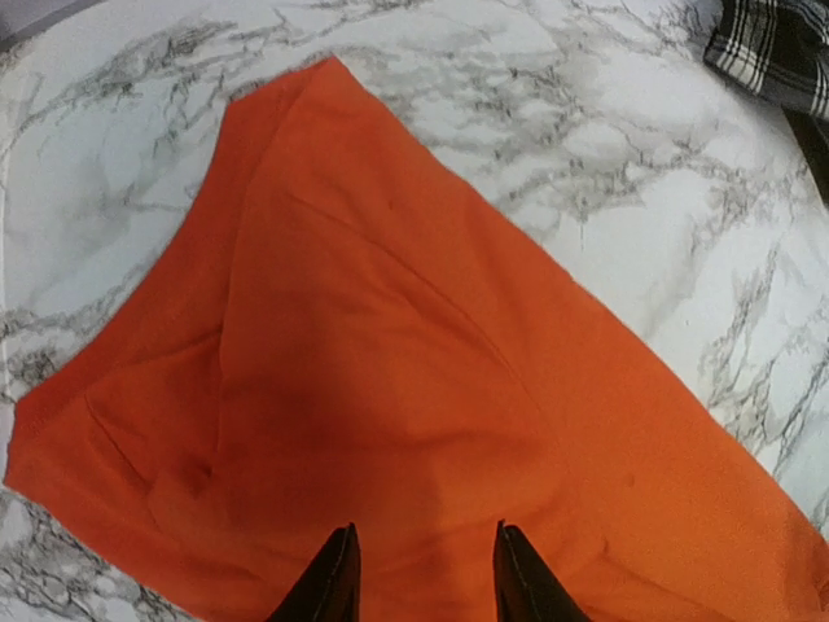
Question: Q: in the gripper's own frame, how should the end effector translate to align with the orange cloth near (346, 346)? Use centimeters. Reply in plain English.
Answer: To face the orange cloth head-on, the hand should translate 3.0 cm left and 0.9 cm up.

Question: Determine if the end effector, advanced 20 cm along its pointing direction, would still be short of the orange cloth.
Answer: no

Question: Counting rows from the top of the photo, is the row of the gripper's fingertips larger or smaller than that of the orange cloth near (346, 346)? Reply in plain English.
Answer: The row number is larger for the gripper's fingertips.

